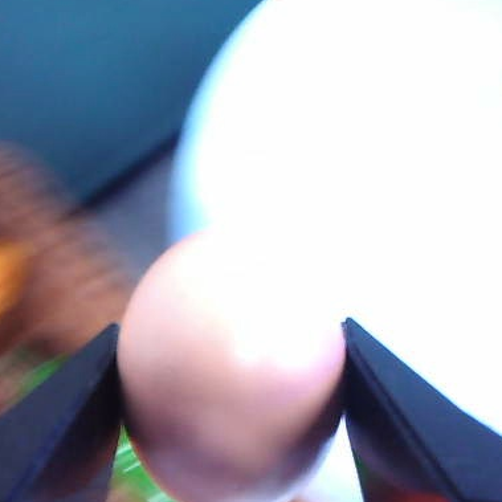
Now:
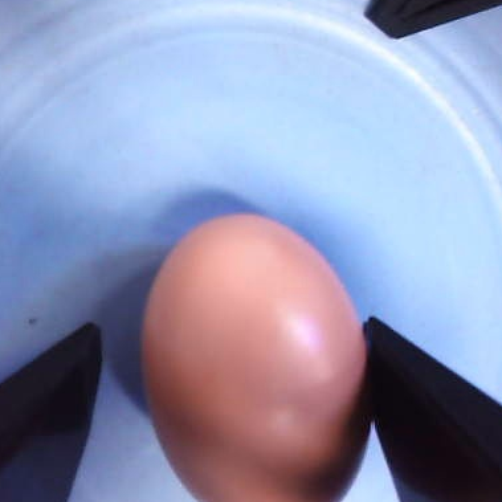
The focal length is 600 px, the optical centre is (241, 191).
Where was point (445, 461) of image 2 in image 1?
on the gripper
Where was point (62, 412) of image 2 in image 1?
on the gripper
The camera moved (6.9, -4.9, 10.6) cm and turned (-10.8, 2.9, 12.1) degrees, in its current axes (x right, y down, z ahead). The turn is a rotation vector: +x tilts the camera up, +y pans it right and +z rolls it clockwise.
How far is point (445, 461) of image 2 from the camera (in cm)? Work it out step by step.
Same point in image 1: it moves with the camera, so can't triangulate
Depth by eye ~ 8.7 cm
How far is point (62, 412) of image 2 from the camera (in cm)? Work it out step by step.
Same point in image 1: it moves with the camera, so can't triangulate
Depth by eye ~ 10.0 cm
